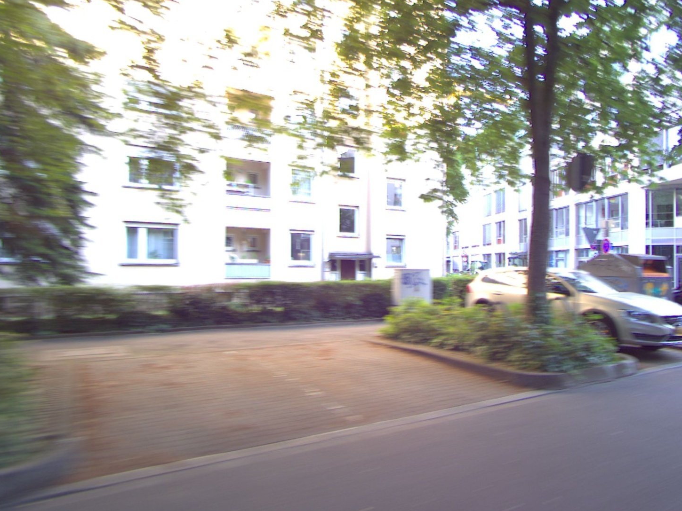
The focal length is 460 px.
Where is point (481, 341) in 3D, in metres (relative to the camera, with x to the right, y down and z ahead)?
(2.22, 1.31, 7.31)

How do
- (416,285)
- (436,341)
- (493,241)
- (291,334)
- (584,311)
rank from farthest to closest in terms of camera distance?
(493,241) > (416,285) > (291,334) > (436,341) > (584,311)

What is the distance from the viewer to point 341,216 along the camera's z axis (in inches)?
985

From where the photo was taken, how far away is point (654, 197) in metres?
33.7

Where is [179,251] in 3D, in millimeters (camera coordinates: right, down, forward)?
(-6300, -156, 18170)

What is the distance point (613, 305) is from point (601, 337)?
92 cm

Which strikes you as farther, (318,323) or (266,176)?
(266,176)

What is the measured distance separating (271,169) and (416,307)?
12773 mm

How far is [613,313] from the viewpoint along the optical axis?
311 inches

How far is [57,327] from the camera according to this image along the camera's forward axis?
933cm

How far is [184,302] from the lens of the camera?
10.6 meters

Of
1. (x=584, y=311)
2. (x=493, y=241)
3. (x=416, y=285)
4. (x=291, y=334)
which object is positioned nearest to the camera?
(x=584, y=311)

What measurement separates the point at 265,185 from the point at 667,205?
31561 millimetres

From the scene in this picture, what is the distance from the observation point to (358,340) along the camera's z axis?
8.98 m

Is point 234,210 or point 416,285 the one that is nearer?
point 416,285

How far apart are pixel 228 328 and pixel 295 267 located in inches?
410

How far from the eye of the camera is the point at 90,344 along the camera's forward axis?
27.0ft

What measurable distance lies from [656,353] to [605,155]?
13.6 feet

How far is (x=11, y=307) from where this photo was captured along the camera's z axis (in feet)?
29.8

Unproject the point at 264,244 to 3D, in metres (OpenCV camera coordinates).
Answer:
(-3.49, -0.49, 21.14)

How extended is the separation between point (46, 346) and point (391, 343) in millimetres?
5970

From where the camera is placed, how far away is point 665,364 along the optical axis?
7.28m

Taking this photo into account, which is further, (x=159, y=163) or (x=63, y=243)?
(x=63, y=243)
